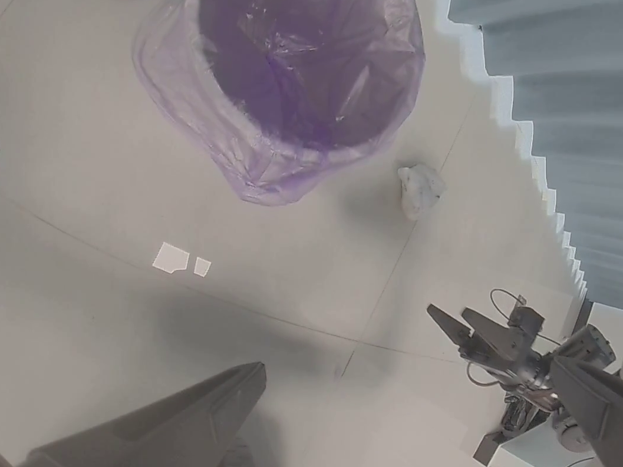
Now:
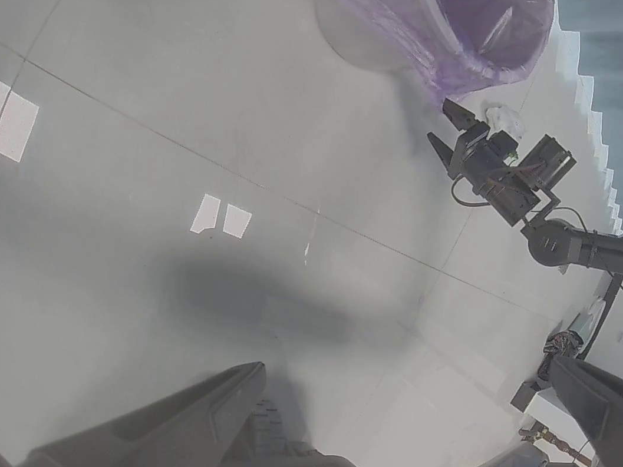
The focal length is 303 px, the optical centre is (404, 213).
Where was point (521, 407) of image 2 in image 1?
[484, 461]
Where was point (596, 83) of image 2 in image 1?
[535, 128]
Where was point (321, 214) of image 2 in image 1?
[205, 291]
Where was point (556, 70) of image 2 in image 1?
[490, 117]
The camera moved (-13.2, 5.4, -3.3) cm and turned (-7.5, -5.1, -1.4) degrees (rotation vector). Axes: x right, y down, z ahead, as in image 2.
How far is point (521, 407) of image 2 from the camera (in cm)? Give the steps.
In image 1: (484, 461)
Lens distortion: too large to triangulate
Depth by eye ≈ 139.1 cm
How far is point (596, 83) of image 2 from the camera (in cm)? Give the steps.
In image 1: (535, 128)
Lens distortion: too large to triangulate
Depth by eye ≈ 88.5 cm
